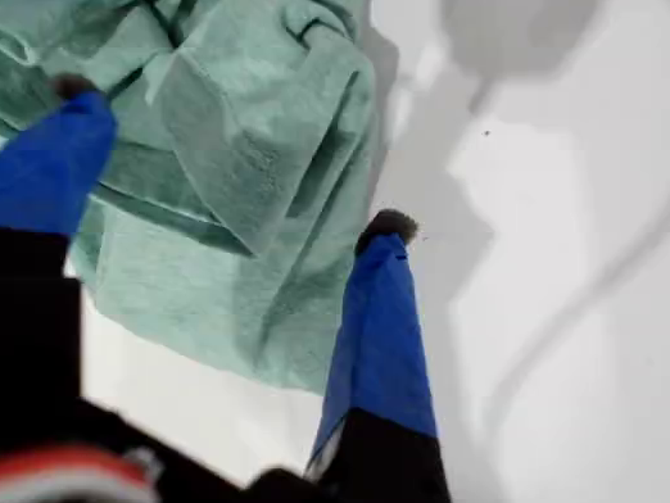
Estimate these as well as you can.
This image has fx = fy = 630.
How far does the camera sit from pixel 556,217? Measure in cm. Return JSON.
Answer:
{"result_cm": 21.1}
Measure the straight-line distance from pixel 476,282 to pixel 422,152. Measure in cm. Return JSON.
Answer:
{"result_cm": 5.1}
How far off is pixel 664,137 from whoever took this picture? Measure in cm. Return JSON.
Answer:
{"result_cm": 19.5}
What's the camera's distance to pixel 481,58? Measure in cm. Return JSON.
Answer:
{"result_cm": 20.8}
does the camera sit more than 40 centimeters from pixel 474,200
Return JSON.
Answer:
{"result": false}
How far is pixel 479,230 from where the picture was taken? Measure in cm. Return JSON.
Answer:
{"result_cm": 22.0}
